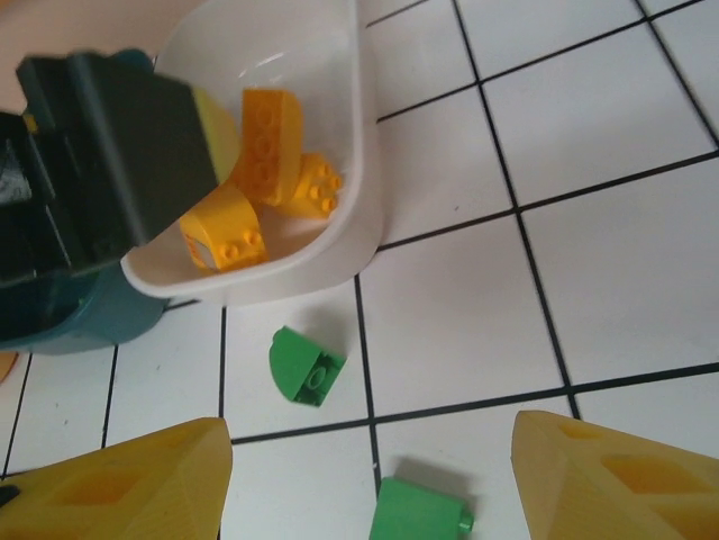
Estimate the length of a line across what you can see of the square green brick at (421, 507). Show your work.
Actual size ≈ 4.3 cm
Opposite edges: (375, 507), (470, 507)
Size in the image = 470 − 375 = 95 px
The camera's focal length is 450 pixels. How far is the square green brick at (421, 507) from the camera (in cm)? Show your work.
Depth = focal length × actual size / size in the image = 450 × 4.3 / 95 = 20.4 cm
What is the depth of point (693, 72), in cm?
23.8
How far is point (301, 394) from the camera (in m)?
0.234
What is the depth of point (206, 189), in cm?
16.3
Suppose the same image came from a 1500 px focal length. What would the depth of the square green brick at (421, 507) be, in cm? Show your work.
Depth = focal length × actual size / size in the image = 1500 × 4.3 / 95 = 67.9 cm
